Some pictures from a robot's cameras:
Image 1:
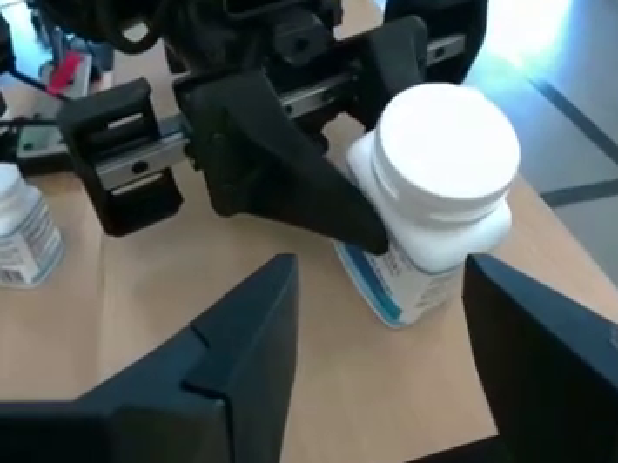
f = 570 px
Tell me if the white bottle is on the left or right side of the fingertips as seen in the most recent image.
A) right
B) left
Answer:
B) left
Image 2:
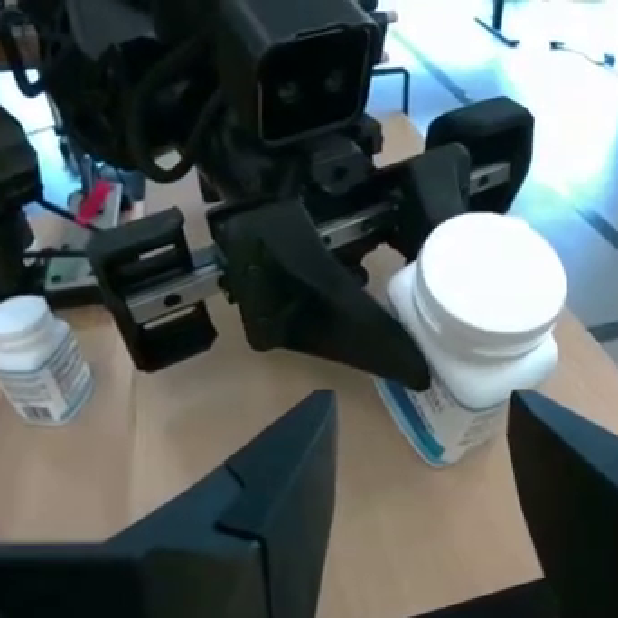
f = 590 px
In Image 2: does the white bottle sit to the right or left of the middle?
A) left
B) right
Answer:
A) left
